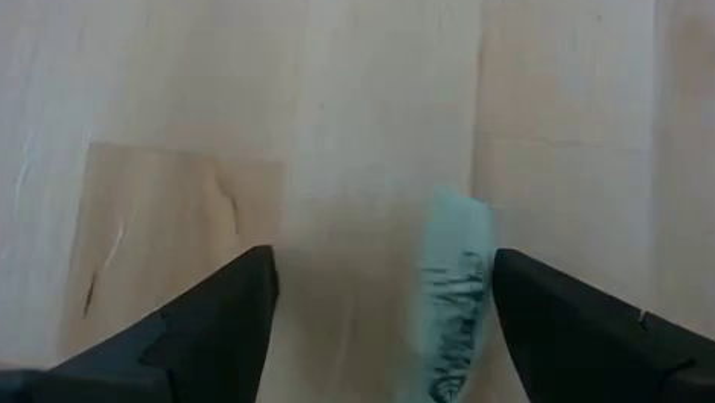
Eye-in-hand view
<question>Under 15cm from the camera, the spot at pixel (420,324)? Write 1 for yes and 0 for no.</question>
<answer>1</answer>
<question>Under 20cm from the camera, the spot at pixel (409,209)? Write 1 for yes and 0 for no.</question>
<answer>1</answer>
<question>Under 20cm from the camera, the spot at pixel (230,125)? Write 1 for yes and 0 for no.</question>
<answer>1</answer>
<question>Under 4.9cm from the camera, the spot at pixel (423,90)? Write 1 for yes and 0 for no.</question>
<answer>0</answer>
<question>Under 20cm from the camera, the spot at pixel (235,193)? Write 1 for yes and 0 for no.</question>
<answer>1</answer>
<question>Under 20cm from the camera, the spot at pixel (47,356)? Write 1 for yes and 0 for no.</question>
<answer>1</answer>
